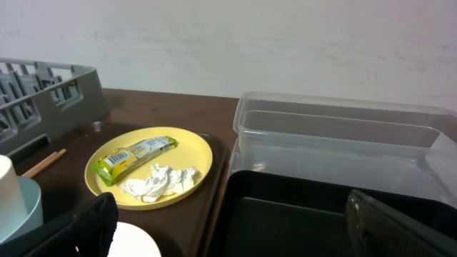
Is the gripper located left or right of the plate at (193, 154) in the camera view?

right

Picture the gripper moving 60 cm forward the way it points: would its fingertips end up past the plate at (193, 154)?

Yes

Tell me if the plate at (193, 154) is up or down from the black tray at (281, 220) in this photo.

up

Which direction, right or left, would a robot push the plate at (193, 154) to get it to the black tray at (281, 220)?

right

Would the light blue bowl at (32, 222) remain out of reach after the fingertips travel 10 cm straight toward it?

Yes

